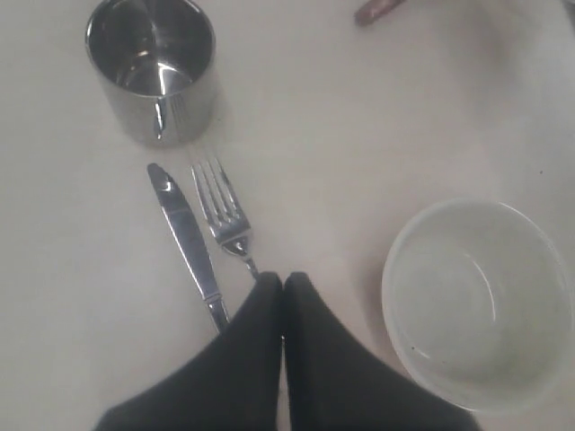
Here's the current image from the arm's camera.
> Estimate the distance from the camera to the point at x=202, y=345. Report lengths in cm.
About 27.3 cm.
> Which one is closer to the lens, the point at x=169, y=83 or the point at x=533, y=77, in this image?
The point at x=169, y=83.
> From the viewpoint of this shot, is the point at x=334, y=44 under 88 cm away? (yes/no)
Yes.
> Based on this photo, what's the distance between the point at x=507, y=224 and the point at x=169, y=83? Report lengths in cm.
About 23.9 cm.
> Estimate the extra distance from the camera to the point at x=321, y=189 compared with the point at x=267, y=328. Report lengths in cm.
About 23.3 cm.
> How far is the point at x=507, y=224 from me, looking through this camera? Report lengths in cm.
About 28.0 cm.
